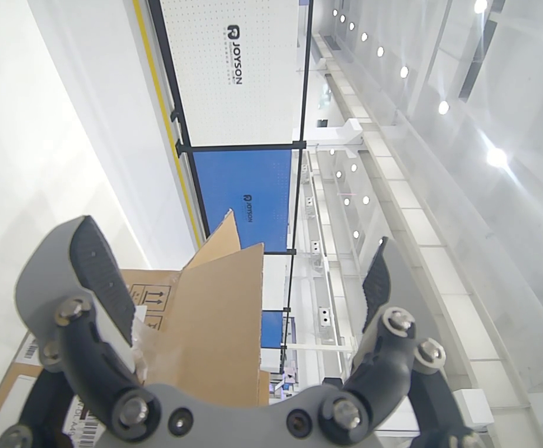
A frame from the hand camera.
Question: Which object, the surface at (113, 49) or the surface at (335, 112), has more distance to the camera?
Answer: the surface at (335, 112)

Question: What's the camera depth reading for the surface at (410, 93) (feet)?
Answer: about 25.4 ft

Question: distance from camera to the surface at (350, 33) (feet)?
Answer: about 33.1 ft

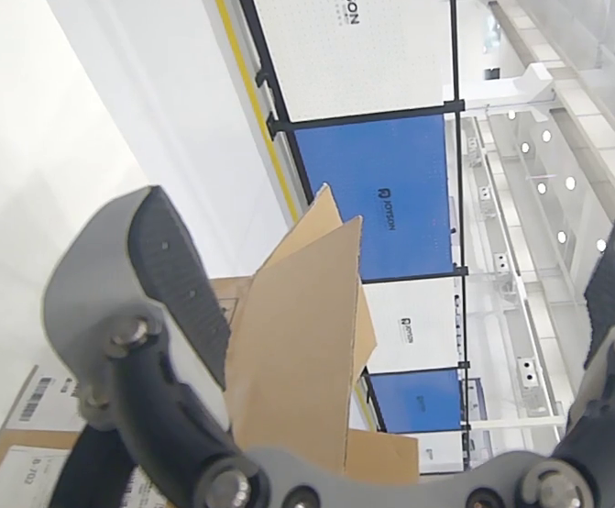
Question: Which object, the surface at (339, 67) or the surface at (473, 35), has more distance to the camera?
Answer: the surface at (473, 35)

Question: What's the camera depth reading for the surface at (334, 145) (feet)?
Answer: about 8.9 ft

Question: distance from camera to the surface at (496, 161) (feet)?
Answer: about 27.9 ft

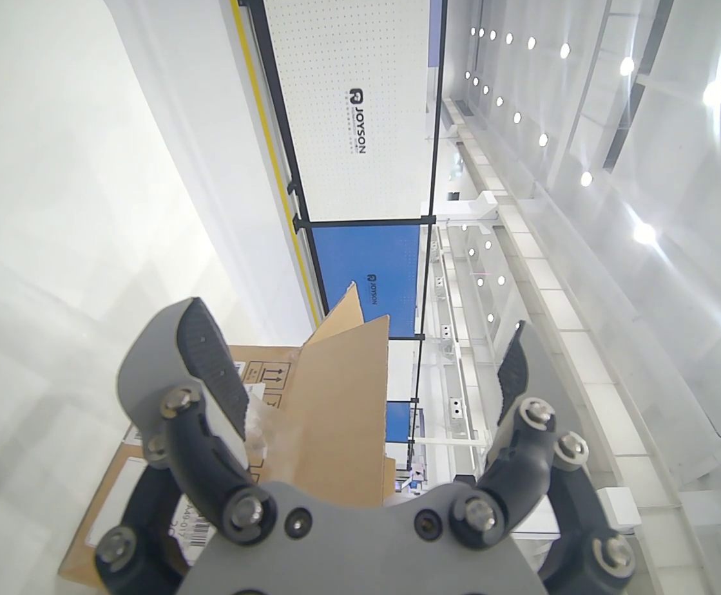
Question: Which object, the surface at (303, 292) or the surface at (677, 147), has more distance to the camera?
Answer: the surface at (677, 147)

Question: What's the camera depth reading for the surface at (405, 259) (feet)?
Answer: about 9.1 ft

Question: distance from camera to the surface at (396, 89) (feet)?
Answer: about 6.3 ft

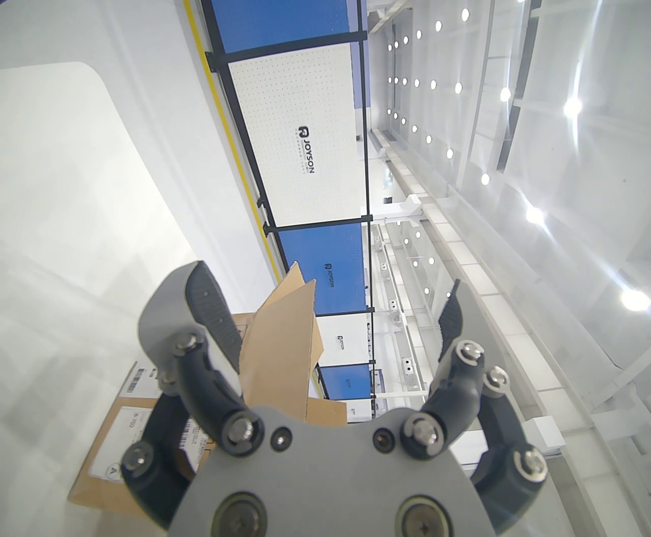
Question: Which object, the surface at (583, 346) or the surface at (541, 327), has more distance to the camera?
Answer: the surface at (541, 327)

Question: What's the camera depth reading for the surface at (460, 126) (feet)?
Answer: about 24.1 ft

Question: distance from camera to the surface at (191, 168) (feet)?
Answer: about 4.9 ft

